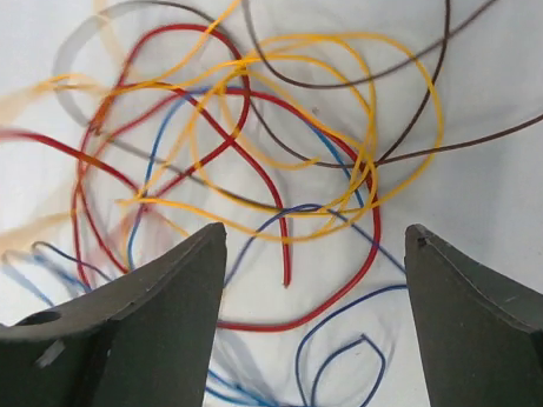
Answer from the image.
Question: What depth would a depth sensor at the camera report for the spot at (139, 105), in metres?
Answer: That's 0.28 m.

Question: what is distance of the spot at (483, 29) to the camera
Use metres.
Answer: Somewhere near 0.18 m.

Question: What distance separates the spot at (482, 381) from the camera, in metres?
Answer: I'd say 0.08 m.

